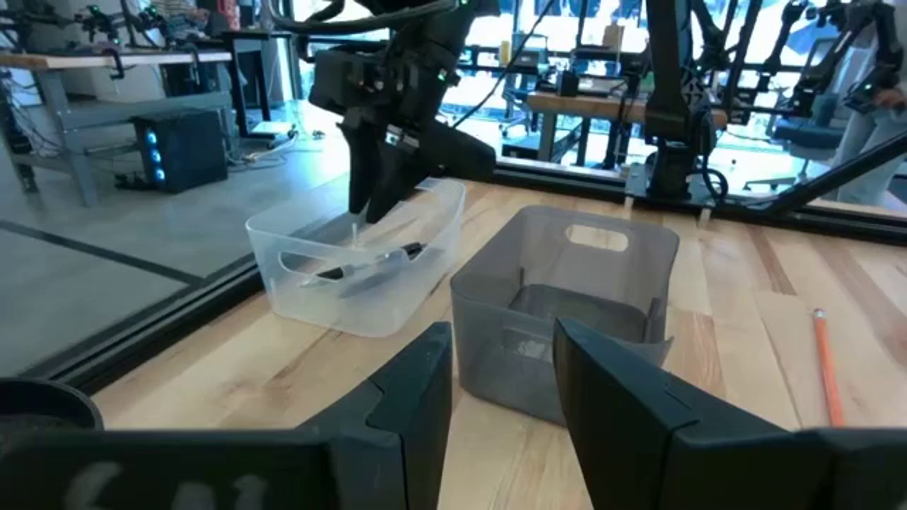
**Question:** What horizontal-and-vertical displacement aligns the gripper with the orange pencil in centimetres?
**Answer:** 25.3 cm to the right, 15.5 cm down

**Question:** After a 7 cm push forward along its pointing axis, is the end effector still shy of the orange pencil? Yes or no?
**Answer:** Yes

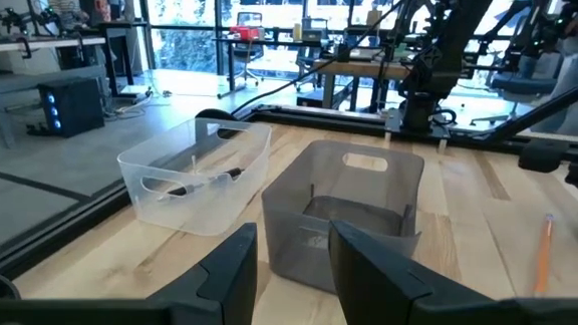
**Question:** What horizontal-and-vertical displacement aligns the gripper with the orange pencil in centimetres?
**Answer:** 33.3 cm to the right, 14.1 cm down

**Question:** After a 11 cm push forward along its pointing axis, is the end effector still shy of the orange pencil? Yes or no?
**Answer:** Yes

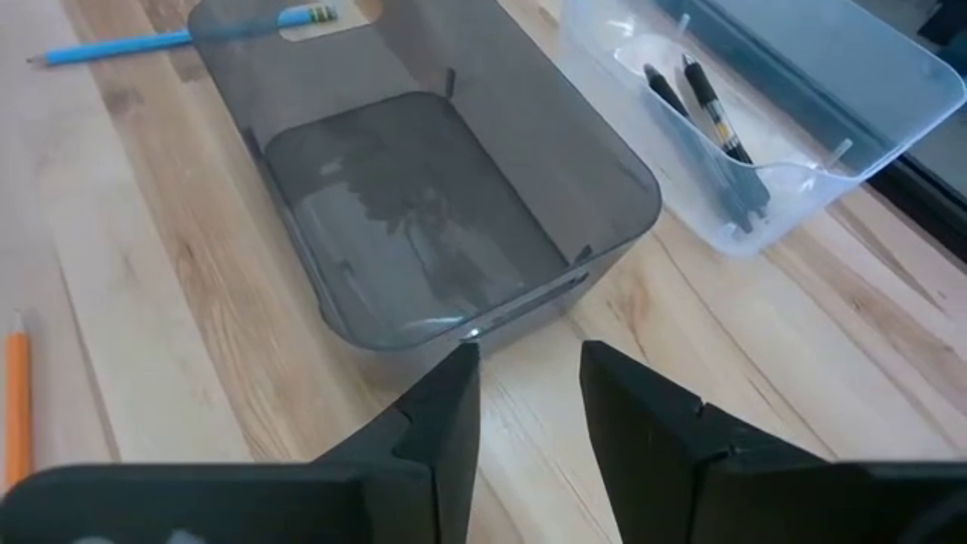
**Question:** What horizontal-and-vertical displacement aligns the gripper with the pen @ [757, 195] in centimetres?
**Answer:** 12.9 cm to the right, 0.5 cm up

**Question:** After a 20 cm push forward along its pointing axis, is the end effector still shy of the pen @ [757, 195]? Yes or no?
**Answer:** No

